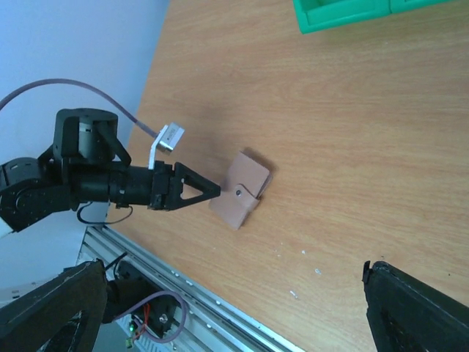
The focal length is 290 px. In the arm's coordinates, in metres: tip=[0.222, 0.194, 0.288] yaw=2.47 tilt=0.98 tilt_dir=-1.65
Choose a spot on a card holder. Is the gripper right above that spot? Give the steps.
Card holder: pixel (246, 180)
Spot straight below the gripper: (403, 269)
Error right in the image ~ -0.194 m
Error up in the image ~ 0.130 m
Image right, in the arm's axes = (cos(yaw), sin(yaw)) = (cos(2.47), sin(2.47)) = (-0.783, 0.622)
Image up, in the arm's axes = (-sin(yaw), cos(yaw)) = (-0.622, -0.783)
Move = error right * image right + error up * image up = -0.194 * (-0.783, 0.622) + 0.130 * (-0.622, -0.783) = (0.071, -0.222) m
New position = tip + move = (0.222, 0.194) + (0.071, -0.222) = (0.293, -0.028) m
Distance to move = sqrt(0.071**2 + (-0.222)**2) = 0.233 m
Lined up (within 0.02 m)? 0.233 >= 0.02, so no
